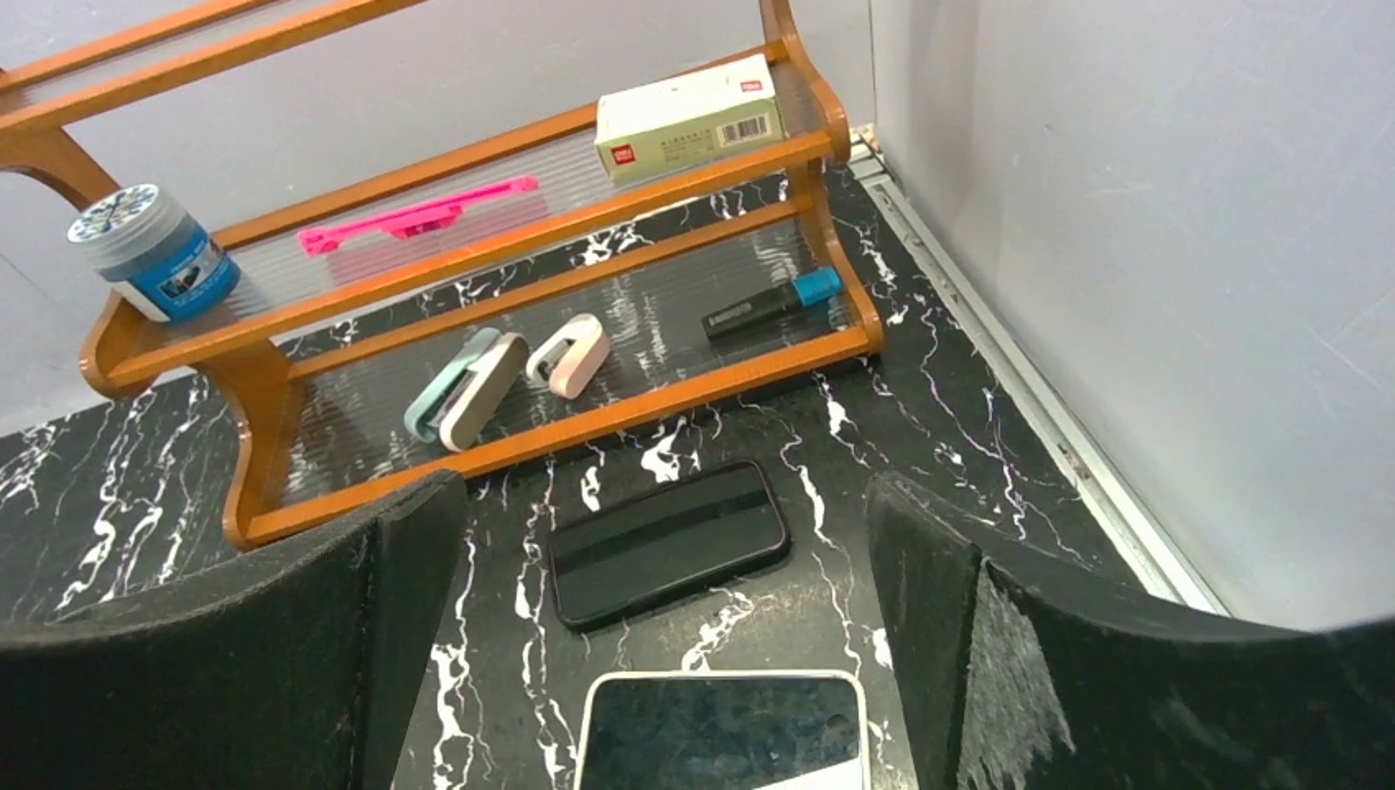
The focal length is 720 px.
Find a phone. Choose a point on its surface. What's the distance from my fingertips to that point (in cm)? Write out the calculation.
Where the fingertips would meet: pixel (661, 487), depth: about 14.9 cm
Phone: pixel (721, 733), depth: about 37.4 cm
Forward = object depth - fingertip depth = 37.4 - 14.9 = 22.5 cm
Right of the fingertips: about 2.0 cm
Down from the fingertips: about 15.6 cm
Distance = sqrt(forward^2 + right^2 + down^2) = sqrt(22.5^2 + 2.0^2 + 15.6^2) = 27.5 cm
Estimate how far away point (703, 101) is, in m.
0.426
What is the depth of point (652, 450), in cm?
51.0
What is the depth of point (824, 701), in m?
0.375
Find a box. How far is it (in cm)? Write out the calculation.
Location: (688, 111)
Edges: (596, 146), (776, 98)
Apparent span = sqrt((776 - 596)^2 + (146 - 98)^2) = 186 px
Real span: about 11.1 cm
Distance from the camera = focal length * real span / apparent span = 720 * 11.1 / 186 = 43.0 cm
